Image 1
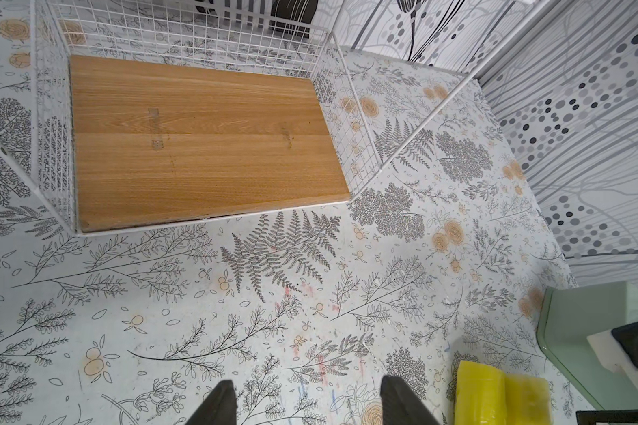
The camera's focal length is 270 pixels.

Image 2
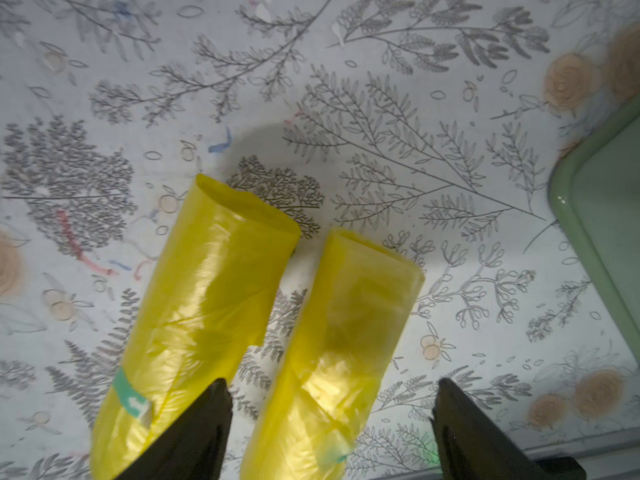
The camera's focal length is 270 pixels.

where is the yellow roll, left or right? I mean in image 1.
right
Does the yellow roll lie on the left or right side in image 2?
left
